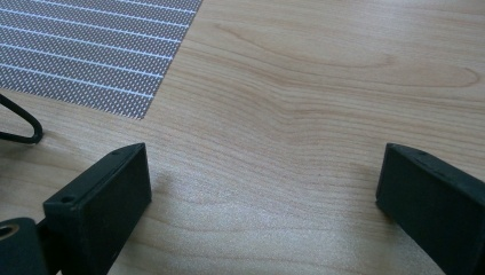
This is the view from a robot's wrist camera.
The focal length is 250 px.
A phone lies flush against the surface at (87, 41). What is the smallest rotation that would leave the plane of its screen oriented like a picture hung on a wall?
90°.

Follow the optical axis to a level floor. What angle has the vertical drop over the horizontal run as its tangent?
63°.

